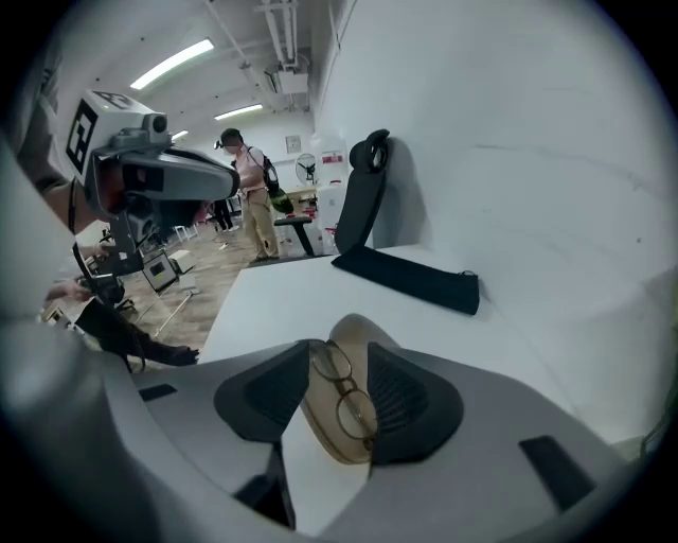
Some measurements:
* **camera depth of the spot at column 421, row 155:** 40.9 centimetres.
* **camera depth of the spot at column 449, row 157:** 30.9 centimetres.
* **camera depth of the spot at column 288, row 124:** 358.5 centimetres.
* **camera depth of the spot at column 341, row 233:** 89.6 centimetres.
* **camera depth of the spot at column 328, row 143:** 115.3 centimetres.
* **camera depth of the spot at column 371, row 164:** 52.9 centimetres.
